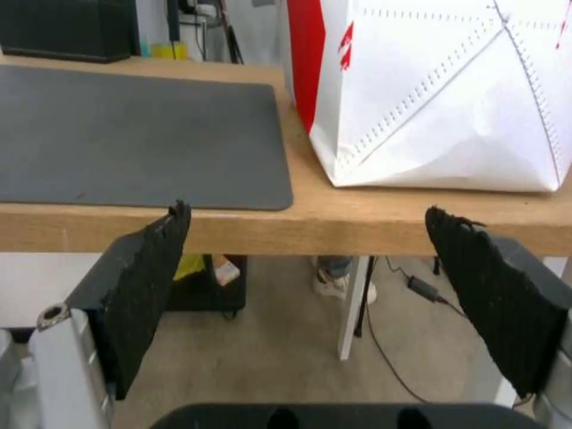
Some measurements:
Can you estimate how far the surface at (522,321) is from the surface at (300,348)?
The real-world distance between the surface at (300,348) and the surface at (522,321) is approximately 1077 millimetres.

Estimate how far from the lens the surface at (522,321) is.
The surface at (522,321) is at a depth of 79 millimetres.

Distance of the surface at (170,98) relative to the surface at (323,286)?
The straight-line distance between the surface at (323,286) and the surface at (170,98) is 1032 millimetres.

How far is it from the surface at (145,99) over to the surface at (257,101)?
The straight-line distance between the surface at (145,99) and the surface at (257,101) is 155 millimetres.

